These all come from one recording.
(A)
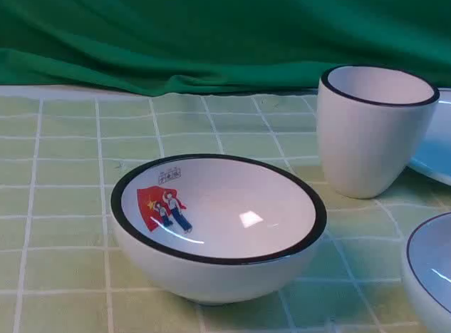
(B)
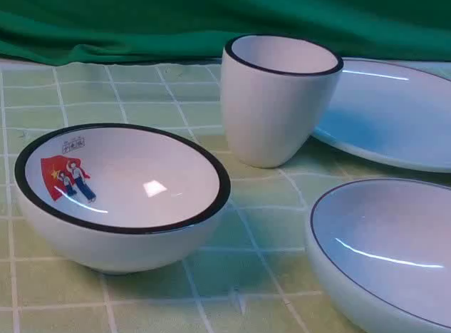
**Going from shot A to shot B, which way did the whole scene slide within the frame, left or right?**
left

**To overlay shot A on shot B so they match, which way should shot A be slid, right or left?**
left

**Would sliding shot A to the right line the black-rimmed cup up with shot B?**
no

